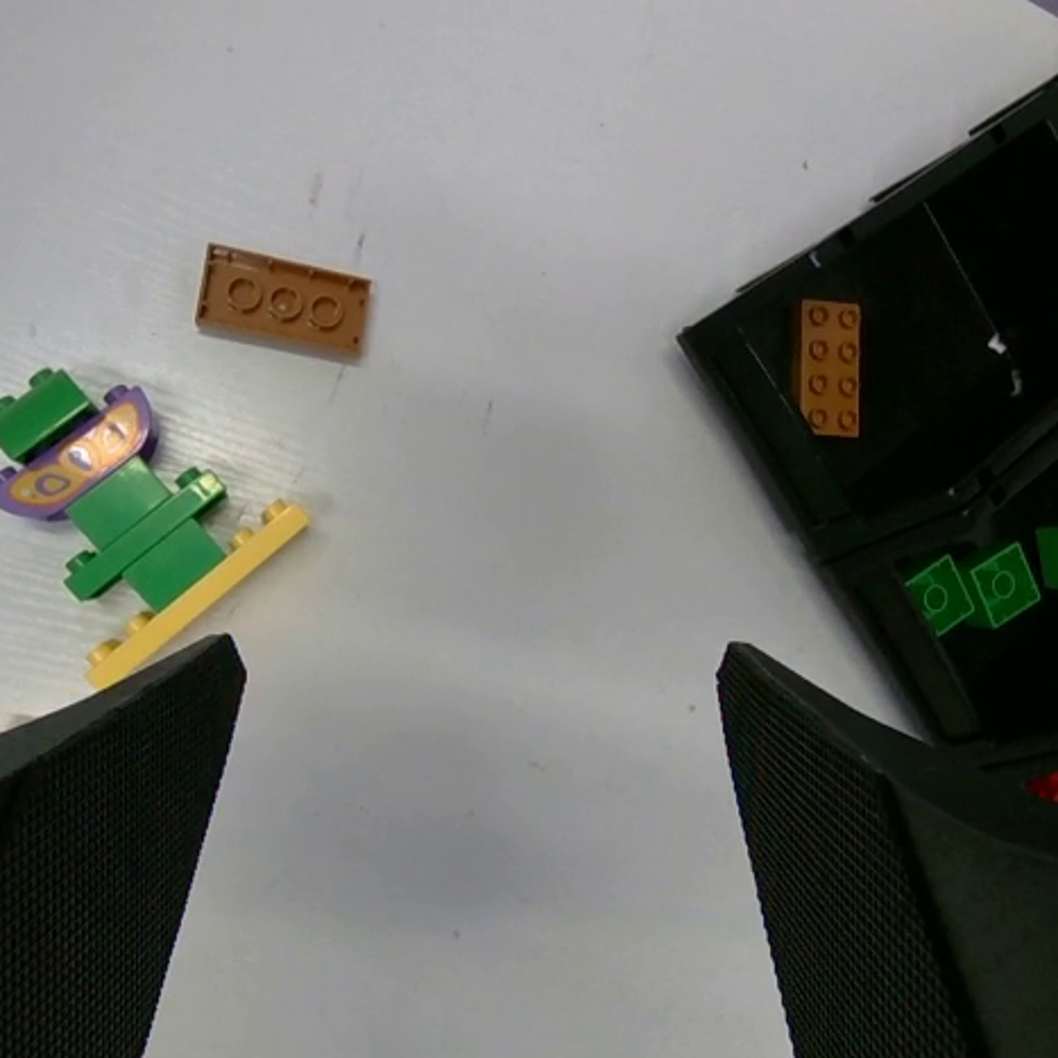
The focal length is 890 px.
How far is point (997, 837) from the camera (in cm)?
7.0
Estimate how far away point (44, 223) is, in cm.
33.6
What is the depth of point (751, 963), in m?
0.410
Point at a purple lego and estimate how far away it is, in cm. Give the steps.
Location: (39, 492)
Edge pixels: (6, 511), (150, 410)
Size in the image = √((150 - 6)² + (511 - 410)²) = 176 px
True size ≈ 5.9 cm
Distance = focal length × true size / size in the image = 890 × 5.9 / 176 = 29.8 cm
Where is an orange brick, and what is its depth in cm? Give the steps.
Location: (828, 368)
Edge pixels: (826, 302), (826, 436)
Size in the image = 436 - 302 = 134 px
True size ≈ 6.3 cm
Distance = focal length × true size / size in the image = 890 × 6.3 / 134 = 41.8 cm
